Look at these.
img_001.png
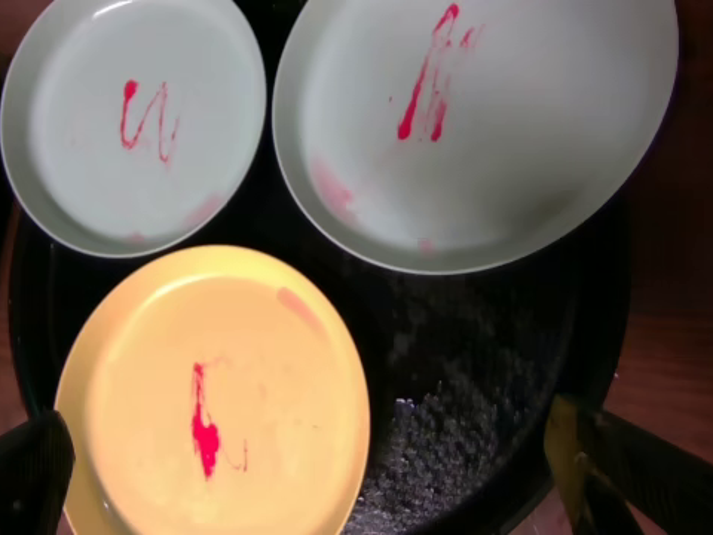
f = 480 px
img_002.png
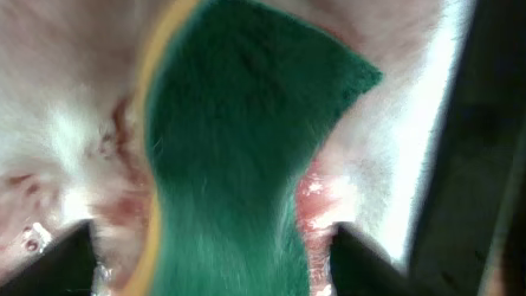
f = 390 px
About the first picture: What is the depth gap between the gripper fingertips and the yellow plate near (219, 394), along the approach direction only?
About 14.0 cm
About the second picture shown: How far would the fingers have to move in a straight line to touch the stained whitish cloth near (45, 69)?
About 7.5 cm
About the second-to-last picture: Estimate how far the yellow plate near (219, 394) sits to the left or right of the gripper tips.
4.2 cm left
